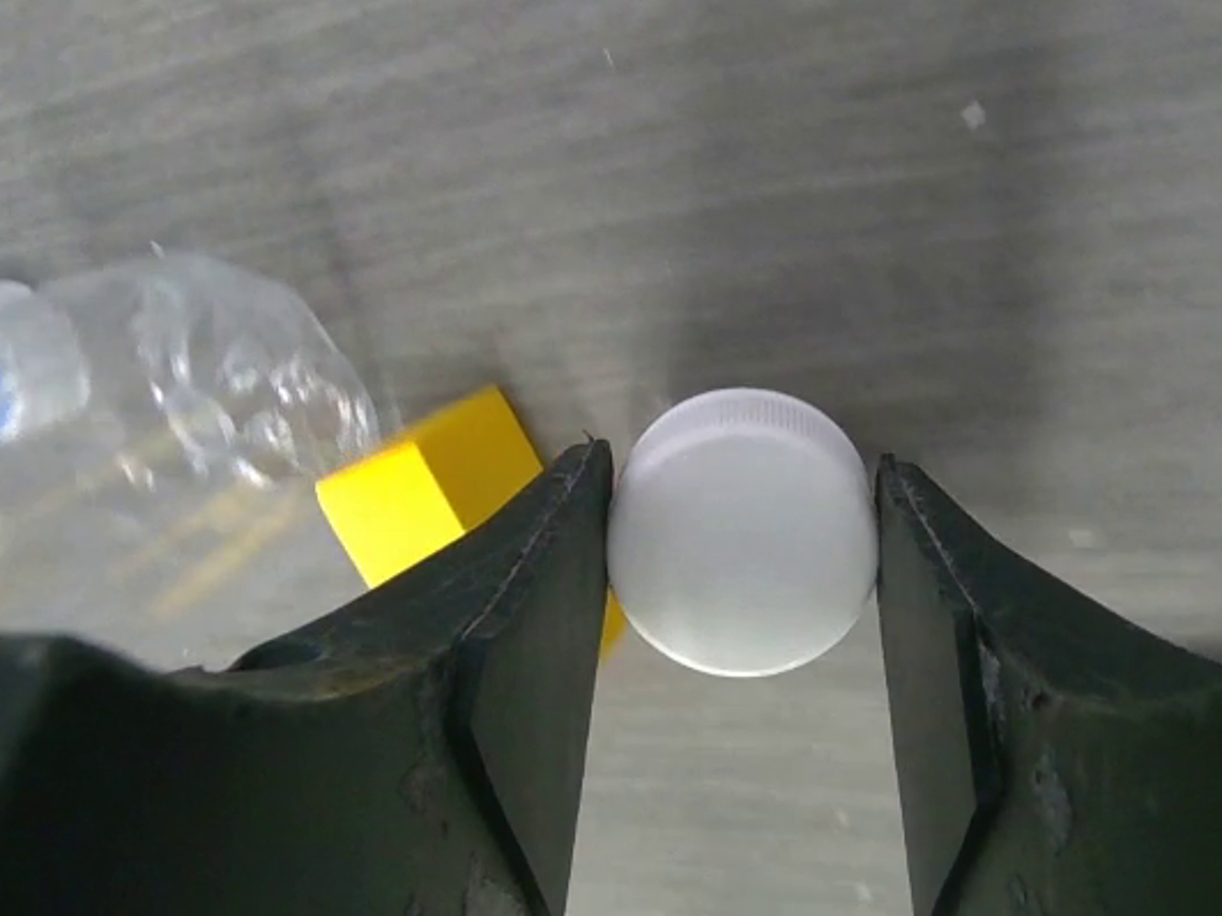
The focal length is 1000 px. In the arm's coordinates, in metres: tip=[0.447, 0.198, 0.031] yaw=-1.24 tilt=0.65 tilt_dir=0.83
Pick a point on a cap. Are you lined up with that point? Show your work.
Cap: pixel (739, 525)
Going straight down, the gripper lands at: (742, 479)
Error right in the picture ≈ 0.006 m
Error up in the picture ≈ 0.001 m
Picture right, in the arm's axes = (cos(yaw), sin(yaw)) = (cos(-1.24), sin(-1.24)) = (0.325, -0.946)
Picture up, in the arm's axes = (-sin(yaw), cos(yaw)) = (0.946, 0.325)
Move = error right × picture right + error up × picture up = 0.006 × (0.325, -0.946) + 0.001 × (0.946, 0.325) = (0.003, -0.005) m
Target = tip + move = (0.447, 0.198) + (0.003, -0.005) = (0.450, 0.193) m
Distance to move = √(0.003² + (-0.005)²) = 0.006 m
Lined up (within 0.02 m)? 0.006 < 0.02, so yes
